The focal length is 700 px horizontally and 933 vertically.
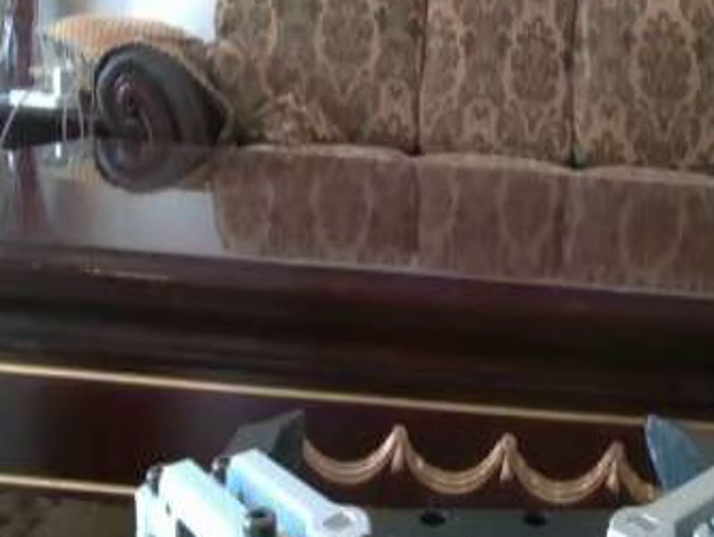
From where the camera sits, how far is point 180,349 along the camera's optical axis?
74.2 cm

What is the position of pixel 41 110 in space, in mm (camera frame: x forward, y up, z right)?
(2114, 350, -912)

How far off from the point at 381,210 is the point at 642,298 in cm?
38.8

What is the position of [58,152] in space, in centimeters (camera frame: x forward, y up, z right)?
(129.0, 15.6, -52.6)

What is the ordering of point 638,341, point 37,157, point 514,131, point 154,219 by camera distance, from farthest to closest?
point 514,131, point 37,157, point 154,219, point 638,341

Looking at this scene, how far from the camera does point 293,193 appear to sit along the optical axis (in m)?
1.044

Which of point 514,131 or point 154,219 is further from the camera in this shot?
point 514,131

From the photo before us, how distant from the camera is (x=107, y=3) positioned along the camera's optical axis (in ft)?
9.507

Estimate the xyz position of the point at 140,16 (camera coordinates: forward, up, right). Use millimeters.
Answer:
(2879, 771, -871)

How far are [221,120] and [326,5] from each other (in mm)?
633

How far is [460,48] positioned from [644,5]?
2.129 feet

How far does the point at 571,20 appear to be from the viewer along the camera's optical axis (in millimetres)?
2348

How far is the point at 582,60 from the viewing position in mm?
2325

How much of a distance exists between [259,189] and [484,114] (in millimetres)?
1458

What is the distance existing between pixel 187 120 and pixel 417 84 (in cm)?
83.8

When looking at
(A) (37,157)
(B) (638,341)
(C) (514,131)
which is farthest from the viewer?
(C) (514,131)

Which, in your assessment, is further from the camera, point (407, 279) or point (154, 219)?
point (154, 219)

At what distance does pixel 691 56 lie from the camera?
2235 mm

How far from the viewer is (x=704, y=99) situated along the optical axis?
222.9cm

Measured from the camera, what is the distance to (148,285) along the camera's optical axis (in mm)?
715

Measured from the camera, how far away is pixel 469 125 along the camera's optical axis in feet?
7.767

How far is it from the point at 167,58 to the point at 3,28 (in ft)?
3.955

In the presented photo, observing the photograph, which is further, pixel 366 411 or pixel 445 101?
pixel 445 101
